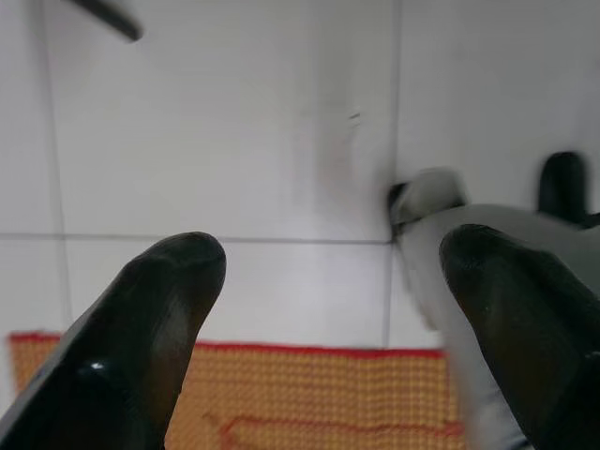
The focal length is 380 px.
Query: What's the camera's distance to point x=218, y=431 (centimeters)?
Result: Point x=218, y=431 appears at a camera distance of 68.8 cm.
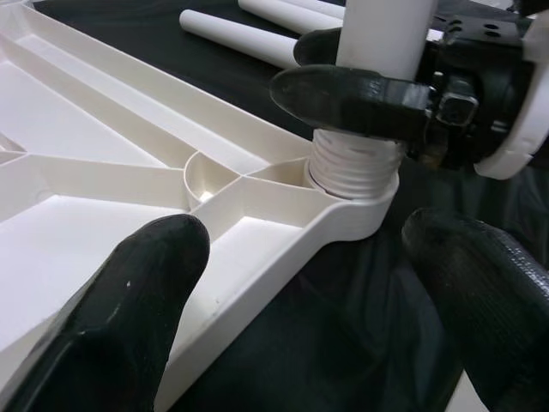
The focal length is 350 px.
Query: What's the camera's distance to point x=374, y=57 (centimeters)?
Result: Point x=374, y=57 appears at a camera distance of 13.8 cm.
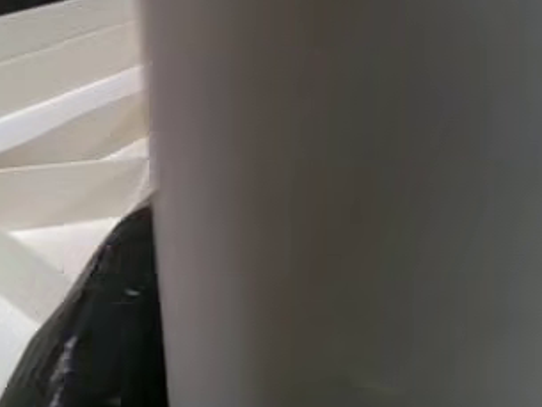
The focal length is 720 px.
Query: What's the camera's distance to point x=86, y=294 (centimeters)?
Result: Point x=86, y=294 appears at a camera distance of 6.9 cm.
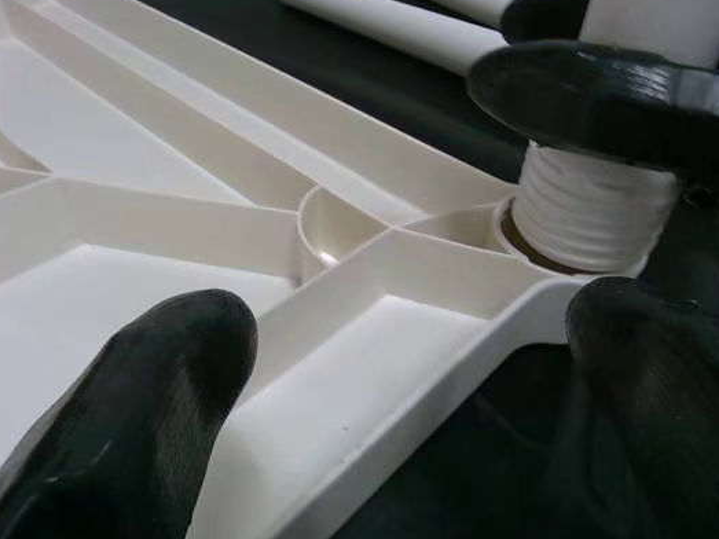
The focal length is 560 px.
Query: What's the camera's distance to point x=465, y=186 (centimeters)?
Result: Point x=465, y=186 appears at a camera distance of 22.8 cm.
